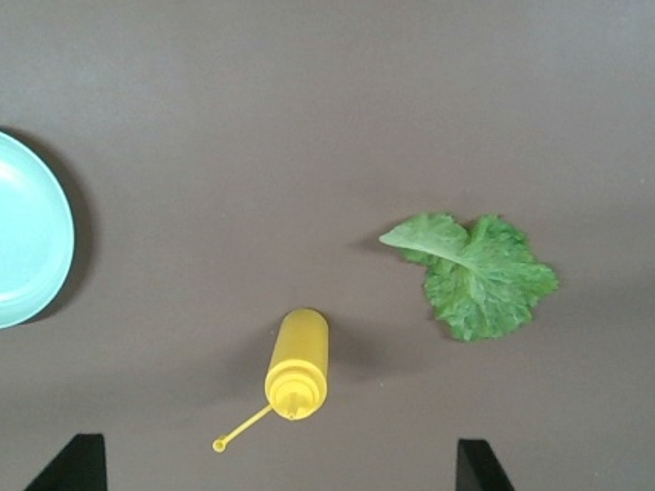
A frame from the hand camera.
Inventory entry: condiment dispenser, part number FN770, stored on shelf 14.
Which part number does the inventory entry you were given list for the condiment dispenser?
The entry lists part number FN770.
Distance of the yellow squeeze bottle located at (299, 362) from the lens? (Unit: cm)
45 centimetres
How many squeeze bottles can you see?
Just one.
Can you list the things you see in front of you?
I see a light turquoise plate, a yellow squeeze bottle and a green leaf on a grey-brown surface, with two dark gripper tips at the bottom edge.
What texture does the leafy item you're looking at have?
It is crinkled and ruffled, with pale veins branching from a thick central rib.
